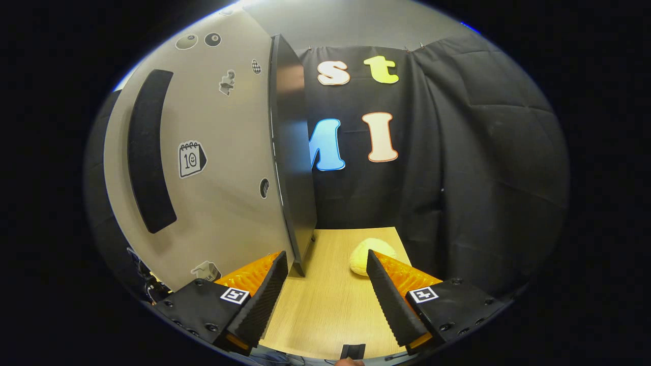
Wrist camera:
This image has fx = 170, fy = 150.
What is the depth value of the open cabinet door at pixel column 224, row 152?
[a] 12.7 in [b] 7.4 in [c] 2.5 in [d] 4.4 in
Answer: b
Depth difference? point column 405, row 186 vs. point column 210, row 185.
[a] 42.9 in [b] 25.4 in
Answer: b
Is distance camera to point column 211, row 230 smaller than 10 in?
[a] Yes [b] No
Answer: a
